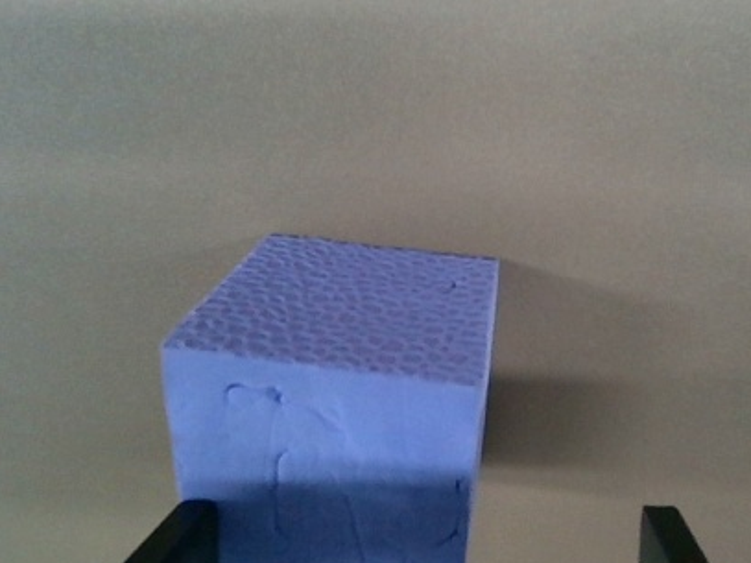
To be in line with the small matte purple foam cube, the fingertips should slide 16 mm left.
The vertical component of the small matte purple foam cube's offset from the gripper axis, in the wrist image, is 46 mm up.
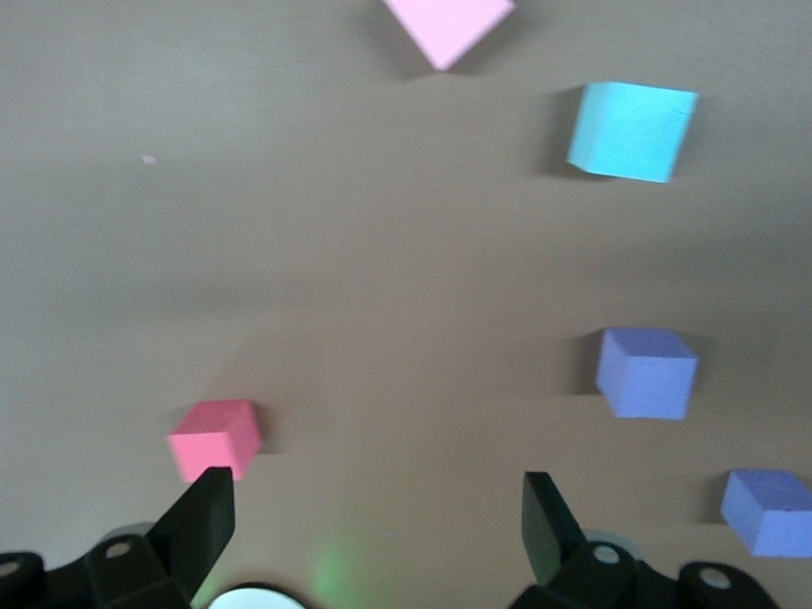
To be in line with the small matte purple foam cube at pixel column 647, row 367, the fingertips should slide 214 mm right.
